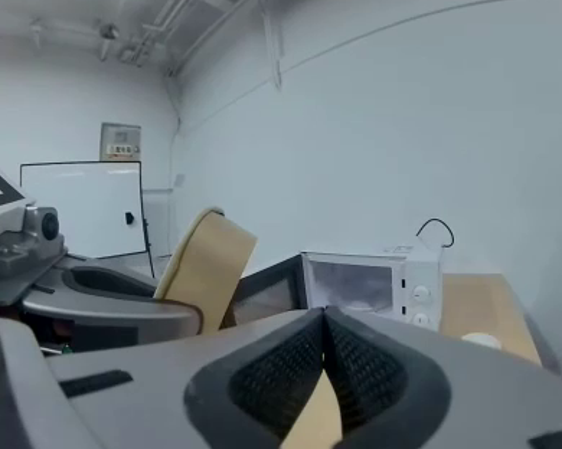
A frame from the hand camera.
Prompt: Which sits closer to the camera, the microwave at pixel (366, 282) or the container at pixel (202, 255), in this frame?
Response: The container.

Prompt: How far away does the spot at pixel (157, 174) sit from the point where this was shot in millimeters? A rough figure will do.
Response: 2395 mm.

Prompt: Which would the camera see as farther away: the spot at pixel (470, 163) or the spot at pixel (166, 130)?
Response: The spot at pixel (166, 130).

